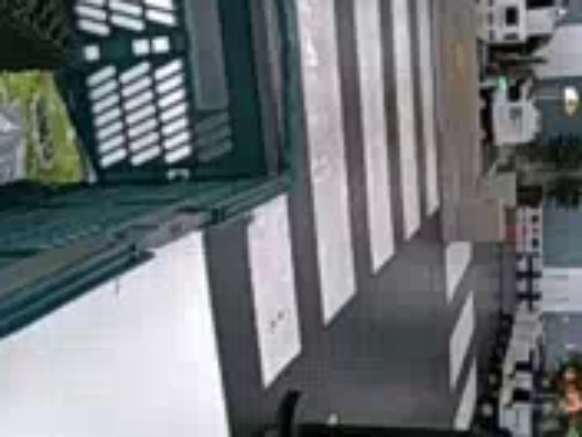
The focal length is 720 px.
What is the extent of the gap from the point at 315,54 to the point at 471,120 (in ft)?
14.550

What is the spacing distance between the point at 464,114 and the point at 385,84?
9.312 ft

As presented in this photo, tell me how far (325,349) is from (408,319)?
1.938 metres

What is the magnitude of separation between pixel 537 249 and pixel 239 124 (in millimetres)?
14299

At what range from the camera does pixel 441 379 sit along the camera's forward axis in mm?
6545

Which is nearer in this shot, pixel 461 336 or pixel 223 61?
pixel 223 61

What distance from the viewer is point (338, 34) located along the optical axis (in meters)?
3.674

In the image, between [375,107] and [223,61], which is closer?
[223,61]

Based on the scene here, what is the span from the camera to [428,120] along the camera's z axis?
6.039 meters

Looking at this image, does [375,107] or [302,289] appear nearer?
[302,289]

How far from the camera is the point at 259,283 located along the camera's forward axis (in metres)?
2.693

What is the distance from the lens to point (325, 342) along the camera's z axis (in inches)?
133.69

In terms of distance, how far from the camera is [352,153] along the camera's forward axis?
12.761ft

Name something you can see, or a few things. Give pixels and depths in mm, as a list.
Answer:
- white counter (157,362): 606 mm
- crate (243,130): 473 mm

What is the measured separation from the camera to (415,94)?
552.8cm

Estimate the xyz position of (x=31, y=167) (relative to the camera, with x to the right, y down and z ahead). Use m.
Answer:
(-0.147, -0.028, 0.425)

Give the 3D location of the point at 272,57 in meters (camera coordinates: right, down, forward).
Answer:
(-0.010, -0.098, 0.453)

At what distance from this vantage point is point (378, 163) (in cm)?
438.8
